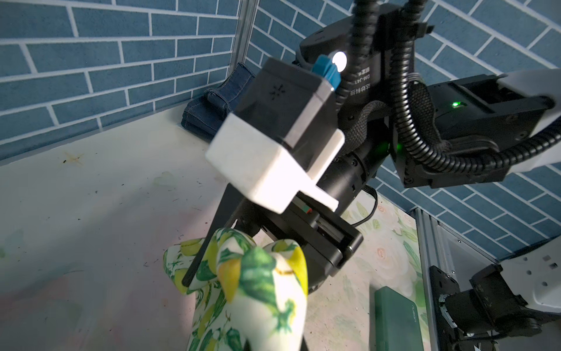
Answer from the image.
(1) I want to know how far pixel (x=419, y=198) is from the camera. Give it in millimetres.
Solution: about 631 mm
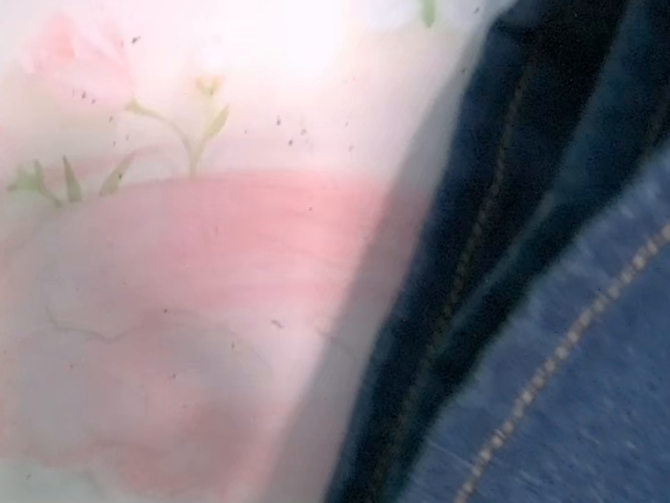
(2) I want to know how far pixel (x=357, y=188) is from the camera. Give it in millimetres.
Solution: about 155 mm
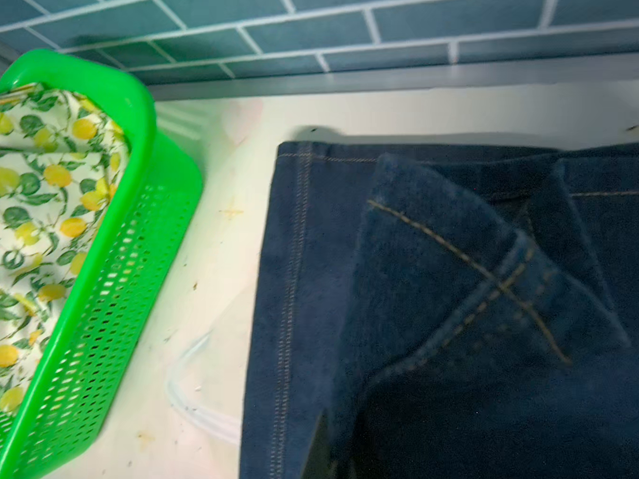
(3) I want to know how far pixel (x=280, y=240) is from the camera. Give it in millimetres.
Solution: about 280 mm
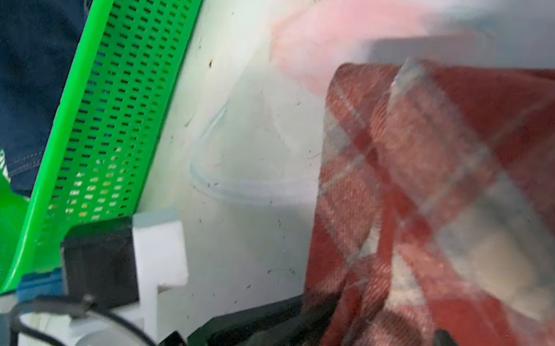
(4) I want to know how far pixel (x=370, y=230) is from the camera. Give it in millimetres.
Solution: about 195 mm
